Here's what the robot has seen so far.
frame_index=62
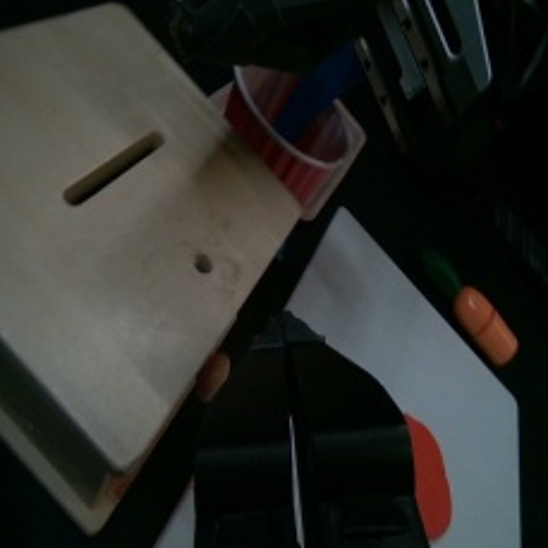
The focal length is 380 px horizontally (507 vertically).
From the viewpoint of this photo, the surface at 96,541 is 19.3 centimeters away.
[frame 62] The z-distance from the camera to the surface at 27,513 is 18.5 centimeters.
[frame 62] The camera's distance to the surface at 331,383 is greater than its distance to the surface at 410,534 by 2.5 centimeters.
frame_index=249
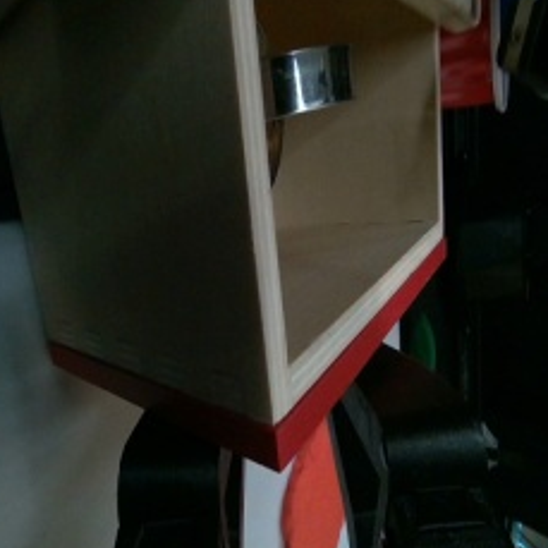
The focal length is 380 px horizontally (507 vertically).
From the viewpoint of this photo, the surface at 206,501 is 7.0 centimeters away.
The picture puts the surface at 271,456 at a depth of 6.5 centimeters.
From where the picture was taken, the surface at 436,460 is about 7.2 centimeters away.
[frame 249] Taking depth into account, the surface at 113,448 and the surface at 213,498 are 6.5 centimeters apart.
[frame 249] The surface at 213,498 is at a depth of 7.1 centimeters.
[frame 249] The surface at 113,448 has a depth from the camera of 12.0 centimeters.
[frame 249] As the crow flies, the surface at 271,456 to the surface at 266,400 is 0.8 centimeters.
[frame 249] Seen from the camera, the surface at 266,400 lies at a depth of 6.3 centimeters.
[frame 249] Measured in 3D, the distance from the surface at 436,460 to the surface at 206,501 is 4.5 centimeters.
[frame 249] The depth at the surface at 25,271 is 10.0 centimeters.
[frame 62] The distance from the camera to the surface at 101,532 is 19.6 centimeters.
